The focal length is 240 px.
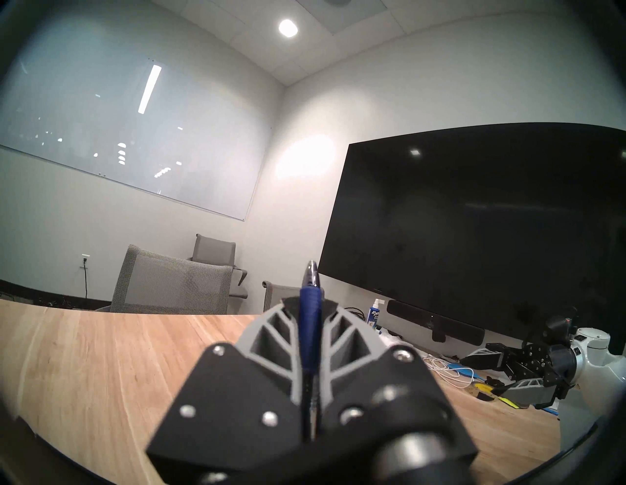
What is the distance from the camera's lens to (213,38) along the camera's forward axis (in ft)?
7.123

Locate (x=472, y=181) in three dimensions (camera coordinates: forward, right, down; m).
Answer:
(1.055, 0.765, -0.280)

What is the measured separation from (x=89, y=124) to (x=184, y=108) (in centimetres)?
88.9

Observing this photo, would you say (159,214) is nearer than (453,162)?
No

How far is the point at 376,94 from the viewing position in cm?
177.4

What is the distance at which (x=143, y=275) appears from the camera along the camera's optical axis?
34.65 inches

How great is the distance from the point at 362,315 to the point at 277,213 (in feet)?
4.400

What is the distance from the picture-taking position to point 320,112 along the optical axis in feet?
7.295

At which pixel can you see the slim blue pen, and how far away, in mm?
(309, 322), 104 mm

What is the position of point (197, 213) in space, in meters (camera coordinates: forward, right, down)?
(2.390, -1.175, -0.281)

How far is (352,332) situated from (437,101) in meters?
1.786

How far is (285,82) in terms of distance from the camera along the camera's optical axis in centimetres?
278.1

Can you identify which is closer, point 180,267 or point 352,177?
point 180,267

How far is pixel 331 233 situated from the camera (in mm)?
1615

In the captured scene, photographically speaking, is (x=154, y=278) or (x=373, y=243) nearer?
(x=154, y=278)

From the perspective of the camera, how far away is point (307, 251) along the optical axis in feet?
6.363

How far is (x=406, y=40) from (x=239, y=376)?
2462mm

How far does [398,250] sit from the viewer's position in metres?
1.253
